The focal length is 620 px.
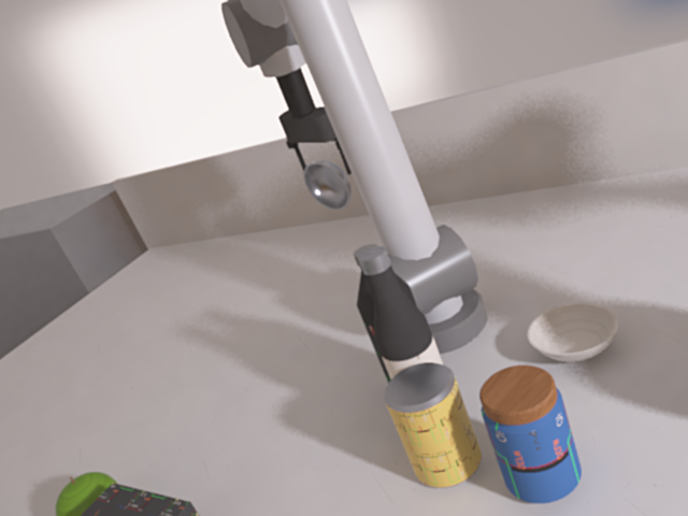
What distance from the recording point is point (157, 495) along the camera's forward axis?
0.660 meters

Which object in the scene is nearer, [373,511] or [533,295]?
[373,511]

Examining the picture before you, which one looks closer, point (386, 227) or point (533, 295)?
point (386, 227)

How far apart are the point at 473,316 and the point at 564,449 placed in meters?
0.300

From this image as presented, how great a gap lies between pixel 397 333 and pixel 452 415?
9.9 cm

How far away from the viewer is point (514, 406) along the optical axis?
53.4cm

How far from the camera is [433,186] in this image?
1308mm

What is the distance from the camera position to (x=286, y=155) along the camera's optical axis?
143.6 centimetres

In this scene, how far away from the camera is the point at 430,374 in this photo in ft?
2.042

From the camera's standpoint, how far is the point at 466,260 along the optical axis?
0.819 meters

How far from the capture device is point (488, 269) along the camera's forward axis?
3.278ft

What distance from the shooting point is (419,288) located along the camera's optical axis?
2.641ft

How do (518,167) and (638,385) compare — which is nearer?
(638,385)

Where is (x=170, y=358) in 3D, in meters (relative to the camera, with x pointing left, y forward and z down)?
(0.312, 1.131, 0.181)

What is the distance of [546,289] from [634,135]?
0.393m

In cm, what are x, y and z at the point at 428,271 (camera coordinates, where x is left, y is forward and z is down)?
(-11.1, 80.8, 1.7)

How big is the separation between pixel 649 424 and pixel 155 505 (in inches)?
19.98
